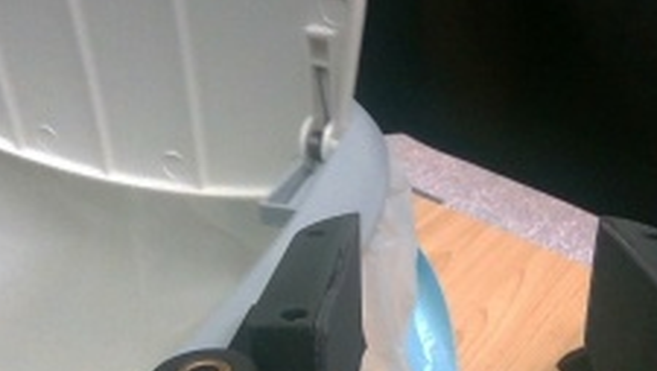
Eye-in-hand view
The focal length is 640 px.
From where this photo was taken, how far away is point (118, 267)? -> Roughly 0.262 m from the viewpoint.
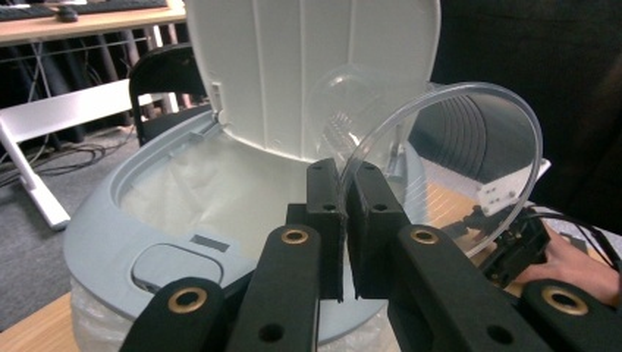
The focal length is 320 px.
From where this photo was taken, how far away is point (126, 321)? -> Roughly 0.129 m from the viewpoint.
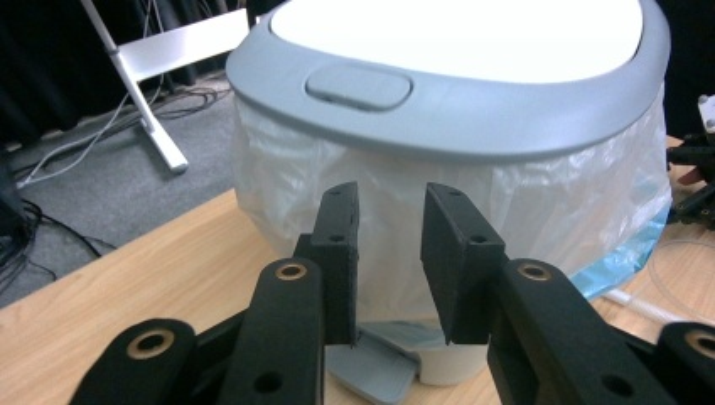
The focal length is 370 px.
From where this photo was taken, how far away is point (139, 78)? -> Roughly 1.548 m from the viewpoint.
